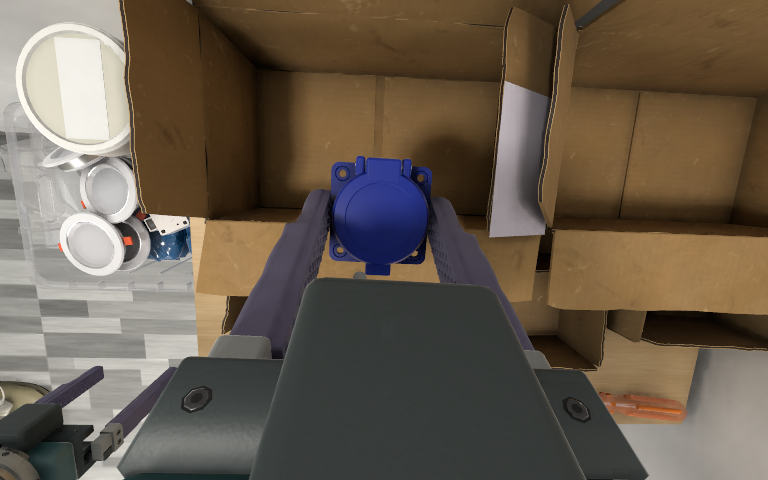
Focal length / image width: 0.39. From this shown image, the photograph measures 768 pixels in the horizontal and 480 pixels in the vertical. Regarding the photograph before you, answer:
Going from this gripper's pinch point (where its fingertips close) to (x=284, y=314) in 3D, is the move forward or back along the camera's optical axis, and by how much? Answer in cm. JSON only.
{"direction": "back", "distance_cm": 8.1}

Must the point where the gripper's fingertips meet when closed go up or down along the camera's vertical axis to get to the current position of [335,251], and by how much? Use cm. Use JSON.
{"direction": "down", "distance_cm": 2.3}

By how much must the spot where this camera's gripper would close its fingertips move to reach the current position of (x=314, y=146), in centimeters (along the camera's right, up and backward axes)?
(-6.9, 7.9, -15.7)

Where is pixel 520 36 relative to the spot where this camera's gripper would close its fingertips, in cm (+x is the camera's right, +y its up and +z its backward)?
(8.3, 10.3, -1.9)

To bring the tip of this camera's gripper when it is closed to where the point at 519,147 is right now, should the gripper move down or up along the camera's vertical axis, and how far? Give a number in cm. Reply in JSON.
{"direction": "up", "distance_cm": 4.2}

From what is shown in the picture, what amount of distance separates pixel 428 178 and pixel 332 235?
0.185 ft

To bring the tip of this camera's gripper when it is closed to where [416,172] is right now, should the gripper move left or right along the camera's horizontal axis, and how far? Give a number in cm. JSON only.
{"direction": "right", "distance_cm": 1.8}

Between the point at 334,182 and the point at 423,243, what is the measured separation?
55 millimetres

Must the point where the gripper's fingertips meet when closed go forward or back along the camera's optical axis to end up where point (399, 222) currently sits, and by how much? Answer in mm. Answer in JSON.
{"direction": "back", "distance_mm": 23}

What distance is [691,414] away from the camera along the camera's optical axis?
0.413 metres

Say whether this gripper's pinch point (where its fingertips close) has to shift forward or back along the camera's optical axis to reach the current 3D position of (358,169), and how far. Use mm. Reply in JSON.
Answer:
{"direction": "back", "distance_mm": 26}

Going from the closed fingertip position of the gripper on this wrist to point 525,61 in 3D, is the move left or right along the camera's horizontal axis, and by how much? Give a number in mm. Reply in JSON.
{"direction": "right", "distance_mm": 89}

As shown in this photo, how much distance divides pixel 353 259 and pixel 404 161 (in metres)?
0.056

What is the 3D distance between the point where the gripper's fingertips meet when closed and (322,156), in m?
0.184

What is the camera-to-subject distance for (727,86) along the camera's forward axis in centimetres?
30.8

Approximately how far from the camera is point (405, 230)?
0.146 metres

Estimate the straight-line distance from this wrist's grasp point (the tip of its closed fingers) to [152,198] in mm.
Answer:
127

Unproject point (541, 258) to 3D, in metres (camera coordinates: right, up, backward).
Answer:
(0.165, -0.019, -0.332)

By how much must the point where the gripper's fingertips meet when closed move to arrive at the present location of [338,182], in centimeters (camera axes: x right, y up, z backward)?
(-2.0, 1.1, 1.1)

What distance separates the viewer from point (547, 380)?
63 mm
